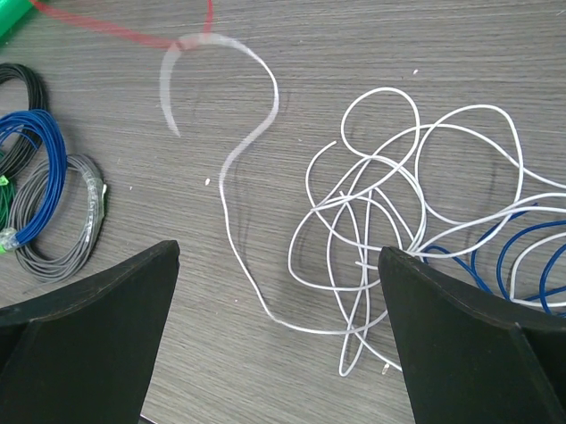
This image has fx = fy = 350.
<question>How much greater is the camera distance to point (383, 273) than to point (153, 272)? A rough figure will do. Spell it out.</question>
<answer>Two centimetres.</answer>
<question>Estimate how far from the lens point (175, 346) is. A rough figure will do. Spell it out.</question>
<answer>Twenty-seven centimetres.</answer>
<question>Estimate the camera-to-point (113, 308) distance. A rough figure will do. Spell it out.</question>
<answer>Nine centimetres.</answer>
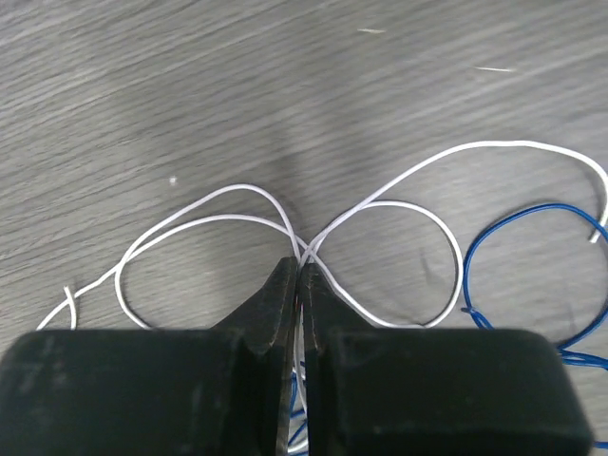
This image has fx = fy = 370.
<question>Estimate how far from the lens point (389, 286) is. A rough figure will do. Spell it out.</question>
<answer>Sixteen centimetres.</answer>
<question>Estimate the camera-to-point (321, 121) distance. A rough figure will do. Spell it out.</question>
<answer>Fourteen centimetres.</answer>
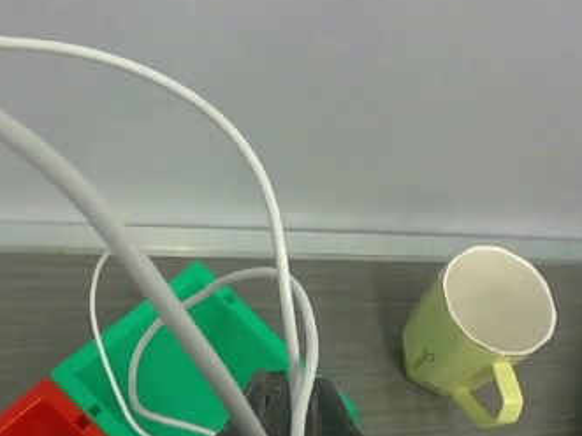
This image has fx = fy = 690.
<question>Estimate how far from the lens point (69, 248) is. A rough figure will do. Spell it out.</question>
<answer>Fifty-four centimetres.</answer>
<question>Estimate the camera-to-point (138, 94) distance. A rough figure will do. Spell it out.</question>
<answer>Forty-five centimetres.</answer>
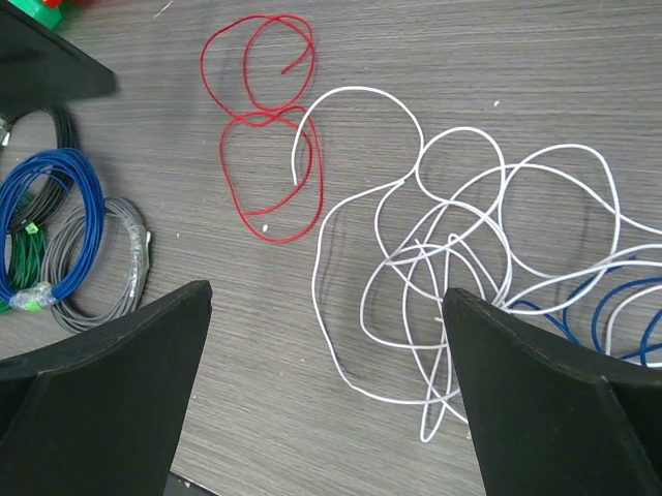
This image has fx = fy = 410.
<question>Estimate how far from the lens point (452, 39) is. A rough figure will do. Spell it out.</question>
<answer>Twenty-six centimetres.</answer>
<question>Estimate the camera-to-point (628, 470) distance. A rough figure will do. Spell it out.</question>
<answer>Six centimetres.</answer>
